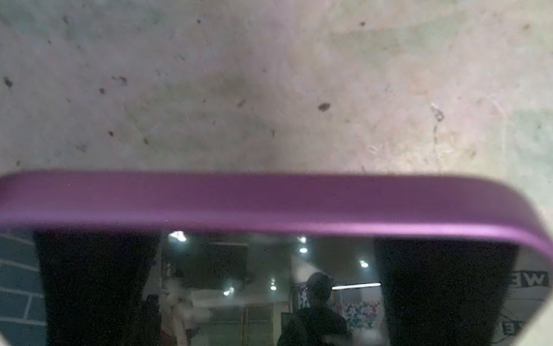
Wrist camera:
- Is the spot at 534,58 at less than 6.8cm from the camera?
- No
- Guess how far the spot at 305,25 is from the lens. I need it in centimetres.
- 9cm
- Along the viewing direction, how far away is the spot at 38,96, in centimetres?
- 10cm
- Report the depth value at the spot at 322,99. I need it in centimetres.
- 10cm
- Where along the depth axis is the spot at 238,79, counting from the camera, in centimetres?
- 10cm
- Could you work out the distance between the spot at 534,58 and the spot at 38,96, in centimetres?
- 12cm
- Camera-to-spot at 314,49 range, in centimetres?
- 10cm
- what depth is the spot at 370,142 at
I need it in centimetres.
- 11cm
